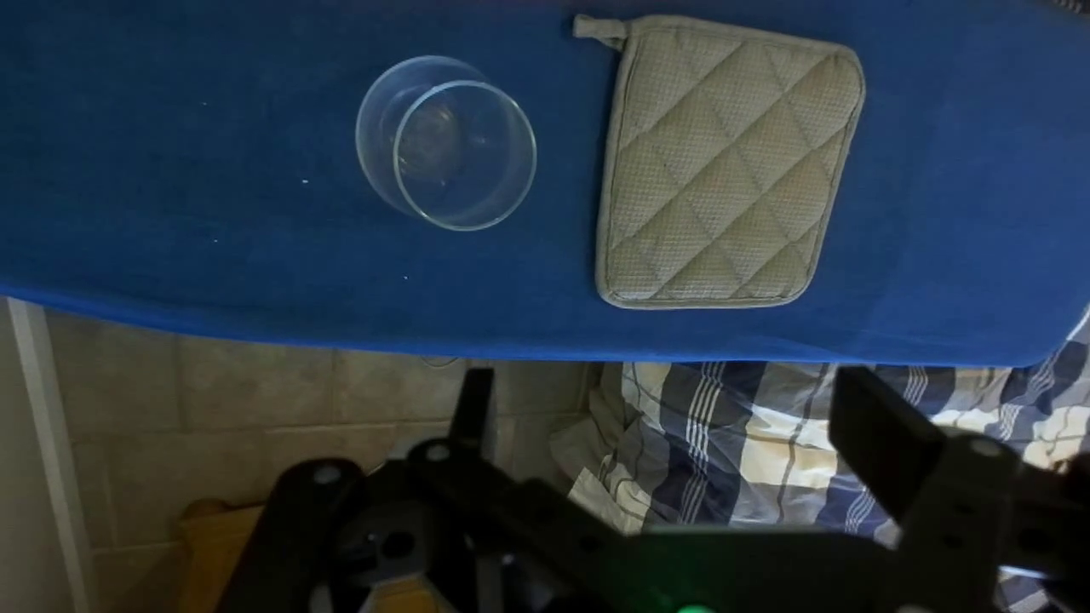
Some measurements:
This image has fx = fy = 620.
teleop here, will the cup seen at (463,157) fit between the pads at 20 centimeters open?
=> yes
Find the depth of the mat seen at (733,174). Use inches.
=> That's 18.4 inches.
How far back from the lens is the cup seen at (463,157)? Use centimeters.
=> Depth: 39.7 centimeters.
